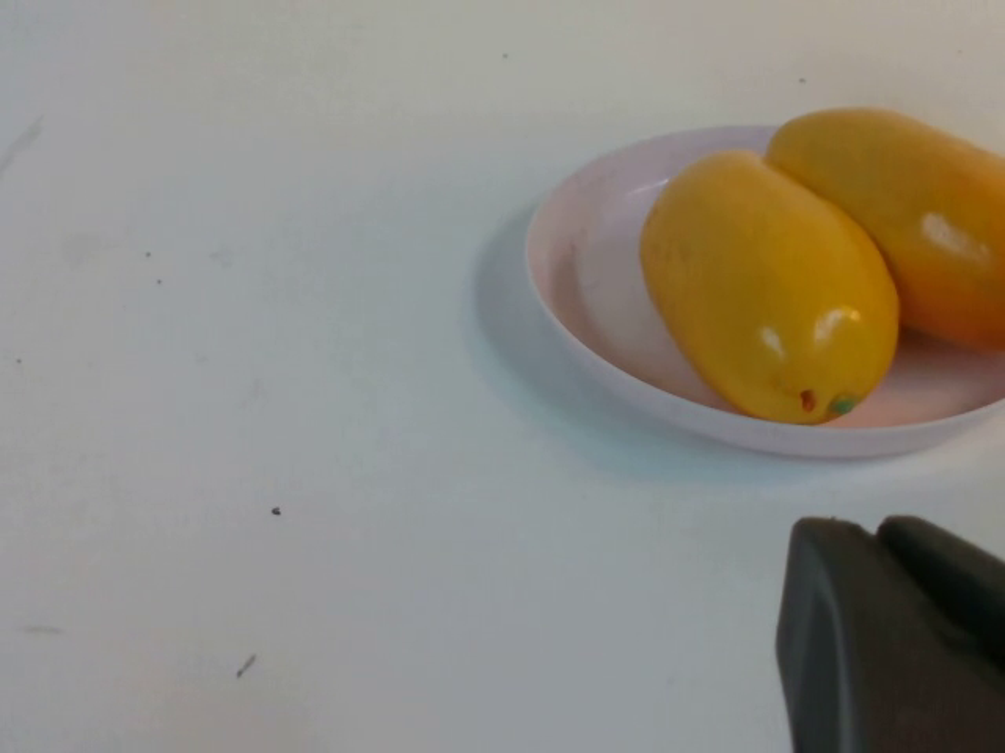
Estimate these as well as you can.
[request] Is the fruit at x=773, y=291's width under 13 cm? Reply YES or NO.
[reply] YES
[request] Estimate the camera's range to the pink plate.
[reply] The distance between the camera and the pink plate comes out to 29.4 cm.
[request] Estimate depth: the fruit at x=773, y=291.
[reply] The fruit at x=773, y=291 appears at a camera distance of 26.2 cm.
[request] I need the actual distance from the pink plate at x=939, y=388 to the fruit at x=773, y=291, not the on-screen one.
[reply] A straight line from the pink plate at x=939, y=388 to the fruit at x=773, y=291 would be 7.3 cm long.
